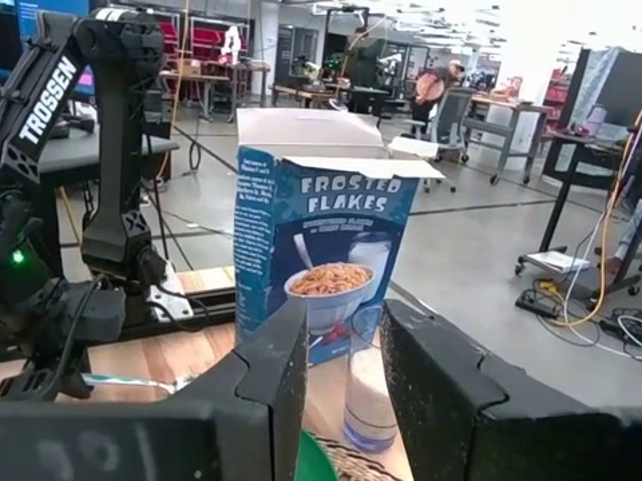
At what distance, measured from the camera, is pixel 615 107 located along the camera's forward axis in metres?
2.889

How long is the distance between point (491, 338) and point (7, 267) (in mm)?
2486

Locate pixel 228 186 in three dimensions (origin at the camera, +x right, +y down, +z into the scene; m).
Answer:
(-0.947, -0.550, 4.358)

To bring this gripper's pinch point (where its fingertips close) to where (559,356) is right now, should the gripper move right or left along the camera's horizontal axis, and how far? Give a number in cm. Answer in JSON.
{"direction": "right", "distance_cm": 129.7}

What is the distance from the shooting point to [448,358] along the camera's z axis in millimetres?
72

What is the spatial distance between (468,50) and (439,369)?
6.169m

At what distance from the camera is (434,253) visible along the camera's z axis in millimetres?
3524

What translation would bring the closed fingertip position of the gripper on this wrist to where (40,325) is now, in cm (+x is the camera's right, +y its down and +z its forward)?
(-28.1, 6.4, 29.9)

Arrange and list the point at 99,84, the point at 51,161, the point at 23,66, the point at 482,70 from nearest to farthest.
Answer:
the point at 23,66, the point at 99,84, the point at 51,161, the point at 482,70

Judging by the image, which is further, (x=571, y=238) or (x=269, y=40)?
(x=269, y=40)

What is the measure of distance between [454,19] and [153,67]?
19.095 feet

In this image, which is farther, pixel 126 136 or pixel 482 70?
pixel 482 70

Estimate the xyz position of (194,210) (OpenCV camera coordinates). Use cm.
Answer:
(-106.5, -25.3, 359.3)

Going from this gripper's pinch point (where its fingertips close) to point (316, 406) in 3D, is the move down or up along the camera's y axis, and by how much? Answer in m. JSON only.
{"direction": "down", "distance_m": 0.192}

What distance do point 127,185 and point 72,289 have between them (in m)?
0.148

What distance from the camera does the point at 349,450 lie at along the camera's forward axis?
478 mm

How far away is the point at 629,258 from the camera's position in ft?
9.943

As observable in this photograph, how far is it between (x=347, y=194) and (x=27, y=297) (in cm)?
36.0

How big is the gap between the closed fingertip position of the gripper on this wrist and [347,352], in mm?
559

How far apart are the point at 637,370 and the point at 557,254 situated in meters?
1.071

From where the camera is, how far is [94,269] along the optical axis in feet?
1.824

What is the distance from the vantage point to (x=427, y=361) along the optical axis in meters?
0.075

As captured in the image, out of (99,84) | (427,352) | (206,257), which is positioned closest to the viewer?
(427,352)

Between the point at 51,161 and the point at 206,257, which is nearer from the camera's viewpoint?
the point at 51,161

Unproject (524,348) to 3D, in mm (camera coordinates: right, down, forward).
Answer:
(1125, 595, 2416)

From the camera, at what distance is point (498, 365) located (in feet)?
0.234

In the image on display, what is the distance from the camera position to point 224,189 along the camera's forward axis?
4.242 metres
